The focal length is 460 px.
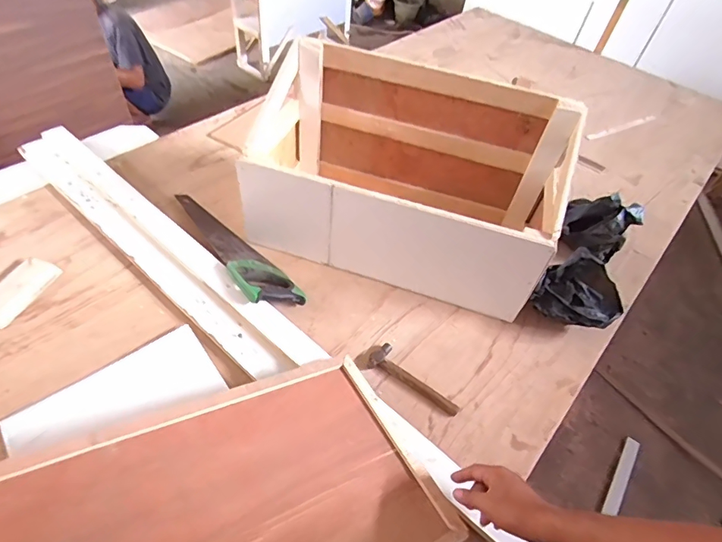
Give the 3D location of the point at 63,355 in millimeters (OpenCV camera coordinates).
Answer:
(-531, 151, 817)

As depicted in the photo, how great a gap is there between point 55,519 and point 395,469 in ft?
1.411

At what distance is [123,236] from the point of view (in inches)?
38.71

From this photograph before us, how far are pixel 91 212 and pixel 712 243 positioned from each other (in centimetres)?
239.9

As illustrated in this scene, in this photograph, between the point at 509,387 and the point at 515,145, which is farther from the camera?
the point at 515,145

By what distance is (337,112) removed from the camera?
1.039 meters

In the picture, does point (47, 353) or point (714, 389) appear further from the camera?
point (714, 389)

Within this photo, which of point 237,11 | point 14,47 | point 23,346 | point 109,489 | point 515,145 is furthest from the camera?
point 237,11

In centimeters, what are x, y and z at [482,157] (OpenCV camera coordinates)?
(26.7, -24.9, 100.6)

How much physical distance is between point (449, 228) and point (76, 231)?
0.789 m

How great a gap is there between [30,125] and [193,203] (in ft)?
2.629

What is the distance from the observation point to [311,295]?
93.4cm

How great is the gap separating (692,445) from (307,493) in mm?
1534

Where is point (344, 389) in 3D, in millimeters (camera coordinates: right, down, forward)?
(-27, 197, 765)

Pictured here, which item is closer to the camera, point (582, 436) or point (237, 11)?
point (582, 436)

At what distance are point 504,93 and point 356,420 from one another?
2.197 feet

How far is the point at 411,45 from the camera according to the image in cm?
160.7

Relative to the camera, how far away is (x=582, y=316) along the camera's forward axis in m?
0.889

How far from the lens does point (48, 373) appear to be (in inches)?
31.18

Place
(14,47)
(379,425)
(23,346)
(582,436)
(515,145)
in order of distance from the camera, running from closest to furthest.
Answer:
1. (379,425)
2. (23,346)
3. (515,145)
4. (14,47)
5. (582,436)

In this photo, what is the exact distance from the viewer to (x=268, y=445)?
65.9cm

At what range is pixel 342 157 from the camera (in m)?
1.136

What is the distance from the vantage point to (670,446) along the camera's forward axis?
1.517m
